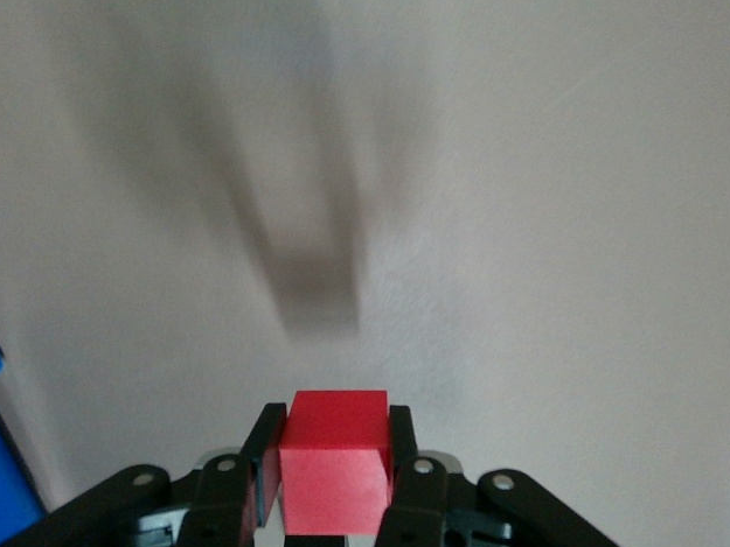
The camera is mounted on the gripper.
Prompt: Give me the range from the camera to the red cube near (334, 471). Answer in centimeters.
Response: around 13.7 cm

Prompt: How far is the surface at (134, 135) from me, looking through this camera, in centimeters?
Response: around 18.2 cm

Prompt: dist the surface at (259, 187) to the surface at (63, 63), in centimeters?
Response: around 8.5 cm

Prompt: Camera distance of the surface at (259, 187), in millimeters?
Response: around 192 mm

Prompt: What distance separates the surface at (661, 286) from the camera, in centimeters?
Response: around 21.1 cm

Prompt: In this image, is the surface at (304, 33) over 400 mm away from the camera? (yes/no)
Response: no

